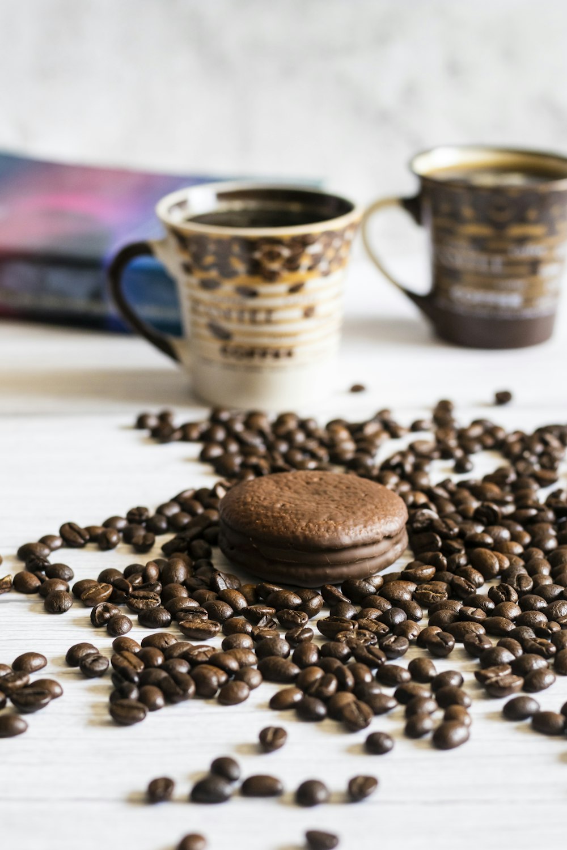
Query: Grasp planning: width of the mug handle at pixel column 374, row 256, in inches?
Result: 1.0 in
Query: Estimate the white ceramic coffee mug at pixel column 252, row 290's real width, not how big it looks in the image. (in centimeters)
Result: 9.0 cm
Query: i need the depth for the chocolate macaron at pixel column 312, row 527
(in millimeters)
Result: 467 mm
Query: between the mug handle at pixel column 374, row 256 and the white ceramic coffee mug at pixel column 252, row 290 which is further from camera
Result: the mug handle
